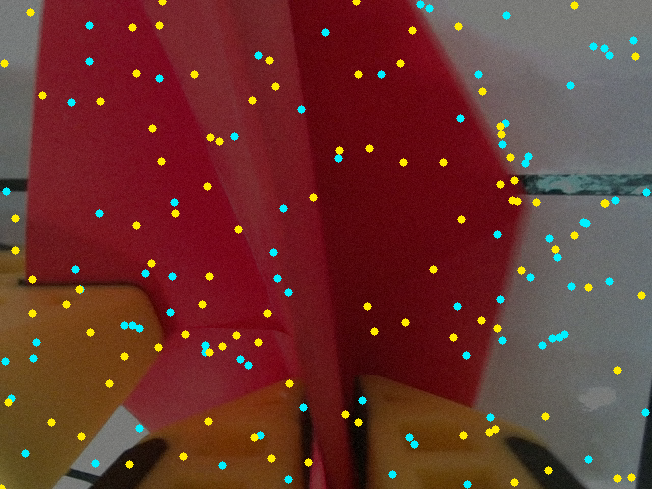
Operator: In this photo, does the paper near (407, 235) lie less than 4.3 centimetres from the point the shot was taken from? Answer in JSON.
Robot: {"answer": false}
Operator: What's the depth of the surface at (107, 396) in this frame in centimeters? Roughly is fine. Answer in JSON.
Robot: {"answer_cm": 8}
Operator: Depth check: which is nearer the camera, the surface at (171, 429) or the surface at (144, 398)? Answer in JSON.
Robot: {"answer": "surface at (171, 429)"}
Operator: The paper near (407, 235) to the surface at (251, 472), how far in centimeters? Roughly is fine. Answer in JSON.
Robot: {"answer_cm": 6}
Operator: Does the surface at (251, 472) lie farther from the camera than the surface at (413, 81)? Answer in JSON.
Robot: {"answer": false}
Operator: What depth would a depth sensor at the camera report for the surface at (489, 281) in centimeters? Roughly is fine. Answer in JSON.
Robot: {"answer_cm": 9}
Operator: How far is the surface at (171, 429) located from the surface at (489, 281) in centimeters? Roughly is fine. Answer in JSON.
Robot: {"answer_cm": 7}
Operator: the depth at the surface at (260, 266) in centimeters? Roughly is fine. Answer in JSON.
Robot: {"answer_cm": 10}
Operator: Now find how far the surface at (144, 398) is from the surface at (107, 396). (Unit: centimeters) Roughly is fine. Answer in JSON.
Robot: {"answer_cm": 4}
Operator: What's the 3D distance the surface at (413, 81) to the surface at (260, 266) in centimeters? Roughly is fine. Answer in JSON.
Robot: {"answer_cm": 5}
